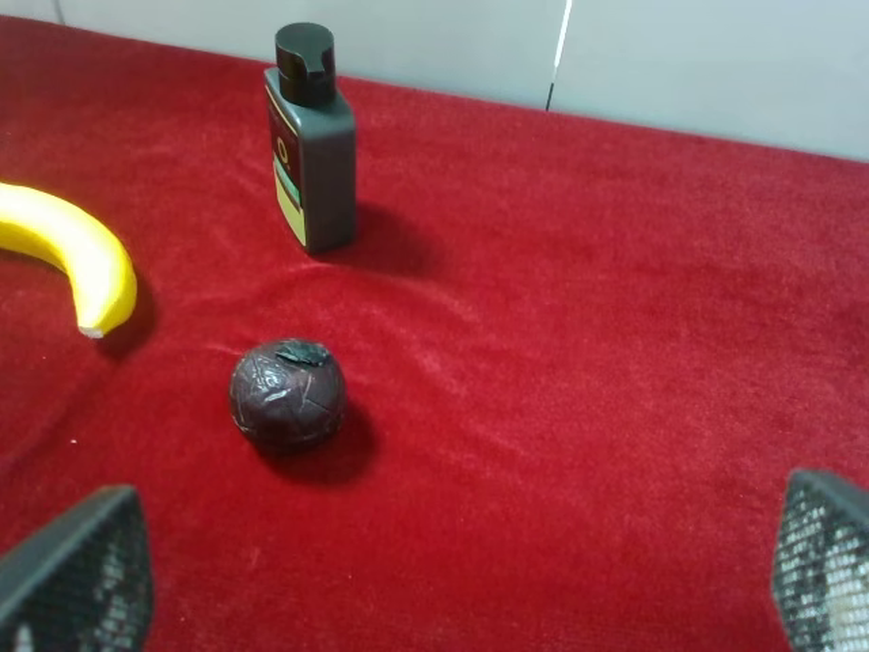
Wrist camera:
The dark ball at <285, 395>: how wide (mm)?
57 mm.

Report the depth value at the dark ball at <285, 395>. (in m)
0.391 m.

